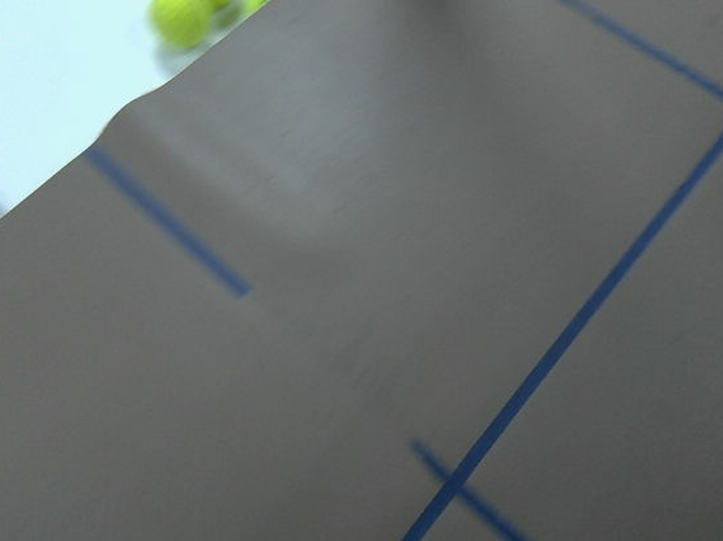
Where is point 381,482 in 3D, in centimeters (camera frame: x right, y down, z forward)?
(1.4, 14.3, 40.5)

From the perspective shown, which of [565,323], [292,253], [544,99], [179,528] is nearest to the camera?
[179,528]

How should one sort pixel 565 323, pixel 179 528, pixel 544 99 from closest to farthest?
pixel 179 528, pixel 565 323, pixel 544 99

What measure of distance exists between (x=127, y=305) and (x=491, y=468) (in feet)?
0.95

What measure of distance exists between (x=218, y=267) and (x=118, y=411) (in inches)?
4.94

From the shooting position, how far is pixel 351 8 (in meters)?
0.58

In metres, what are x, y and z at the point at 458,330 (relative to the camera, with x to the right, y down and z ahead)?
(0.072, 0.045, 0.447)

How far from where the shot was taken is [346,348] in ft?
1.46

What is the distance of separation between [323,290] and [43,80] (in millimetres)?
418

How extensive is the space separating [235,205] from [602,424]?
0.32 metres

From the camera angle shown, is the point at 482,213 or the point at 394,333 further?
the point at 482,213

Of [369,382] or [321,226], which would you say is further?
[321,226]

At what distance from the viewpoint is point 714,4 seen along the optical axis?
1.863ft

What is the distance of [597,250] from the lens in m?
0.47

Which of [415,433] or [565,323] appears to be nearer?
[415,433]

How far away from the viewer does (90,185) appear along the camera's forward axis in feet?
1.66

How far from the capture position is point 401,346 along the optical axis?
444 mm

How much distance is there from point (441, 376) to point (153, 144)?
308 millimetres

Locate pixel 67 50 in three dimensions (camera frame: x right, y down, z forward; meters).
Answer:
(-0.316, -0.237, 0.669)

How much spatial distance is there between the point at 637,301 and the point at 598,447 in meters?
0.12

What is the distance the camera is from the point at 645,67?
0.54m

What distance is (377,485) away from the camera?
404mm

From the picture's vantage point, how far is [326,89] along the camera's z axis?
0.54m
